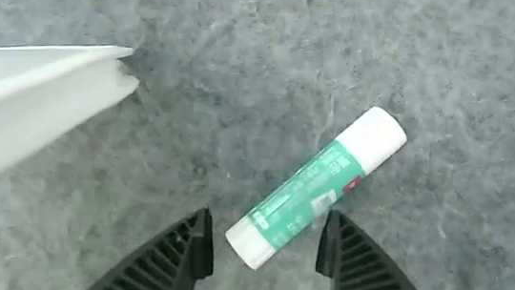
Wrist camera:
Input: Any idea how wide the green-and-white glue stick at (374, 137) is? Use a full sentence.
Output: The real-world width of the green-and-white glue stick at (374, 137) is close to 1.8 centimeters.
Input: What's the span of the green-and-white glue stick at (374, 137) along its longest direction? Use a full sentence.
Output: The object referred to as the green-and-white glue stick at (374, 137) is roughly 8.1 centimeters long.
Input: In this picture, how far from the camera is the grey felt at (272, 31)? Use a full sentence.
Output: Relative to the camera, the grey felt at (272, 31) sits at a depth of 21.2 centimeters.
